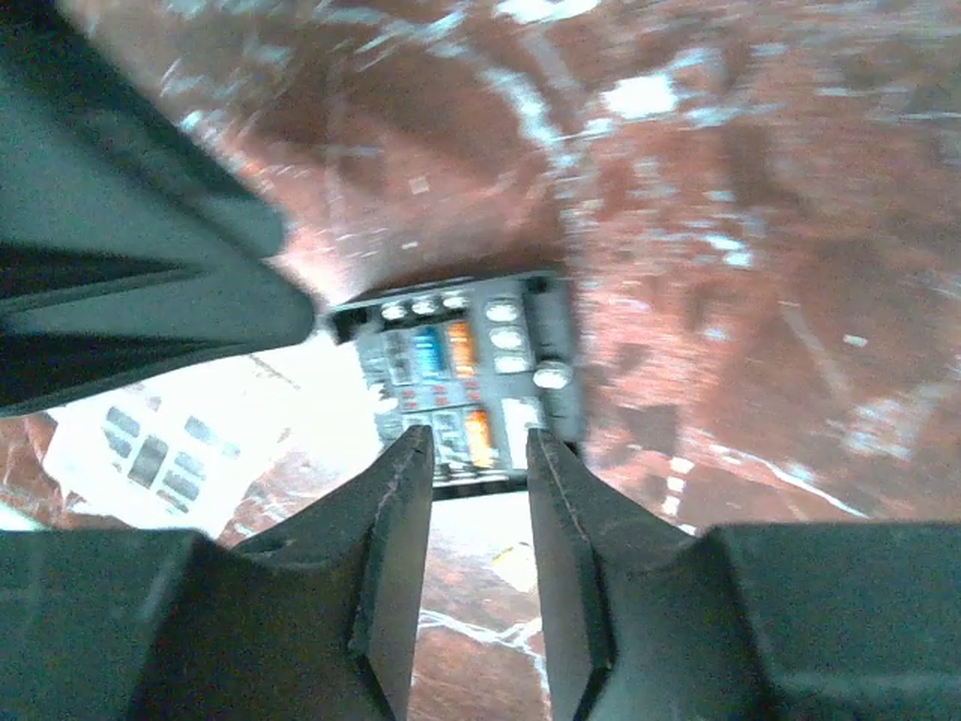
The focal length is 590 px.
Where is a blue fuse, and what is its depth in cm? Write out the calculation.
Location: (428, 346)
Endpoints: (424, 327), (435, 379)
Size in the image = √((435 − 424)² + (379 − 327)²) = 53 px
Actual size ≈ 2.0 cm
Distance = focal length × actual size / size in the image = 590 × 2.0 / 53 = 22.3 cm
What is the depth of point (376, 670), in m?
0.07
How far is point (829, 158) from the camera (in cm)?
21.0
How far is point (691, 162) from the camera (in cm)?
21.6
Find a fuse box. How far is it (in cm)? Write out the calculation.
Location: (469, 359)
Endpoints: (445, 282), (478, 491)
Size in the image = √((478 − 445)² + (491 − 282)²) = 212 px
Actual size ≈ 8.4 cm
Distance = focal length × actual size / size in the image = 590 × 8.4 / 212 = 23.4 cm
